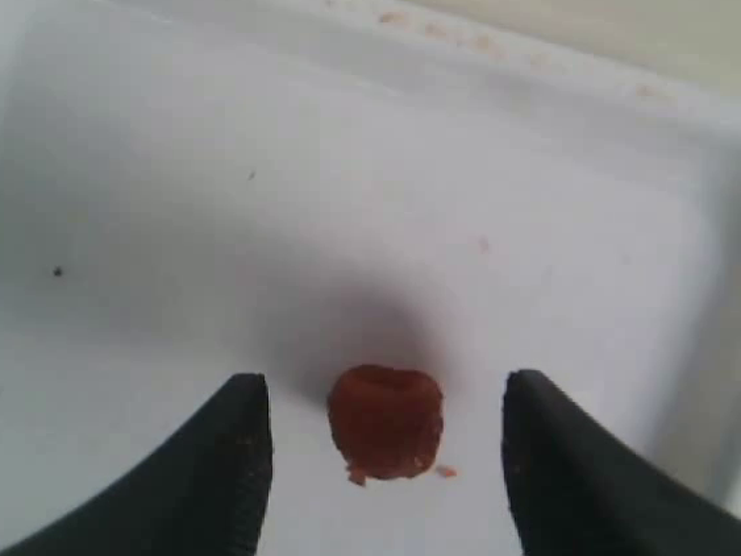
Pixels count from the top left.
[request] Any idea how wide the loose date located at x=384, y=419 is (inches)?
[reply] 0.9 in
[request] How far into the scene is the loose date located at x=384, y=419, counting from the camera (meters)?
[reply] 0.126 m
